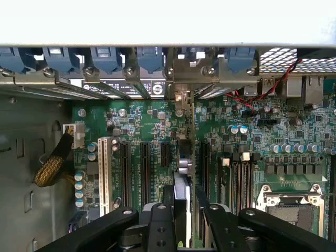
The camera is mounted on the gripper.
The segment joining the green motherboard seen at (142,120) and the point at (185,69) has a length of 117 mm.
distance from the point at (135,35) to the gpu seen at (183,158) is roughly 102 mm
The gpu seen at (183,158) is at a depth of 148 mm.
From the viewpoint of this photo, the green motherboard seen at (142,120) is 214 mm away.
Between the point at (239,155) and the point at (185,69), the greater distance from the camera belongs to the point at (239,155).
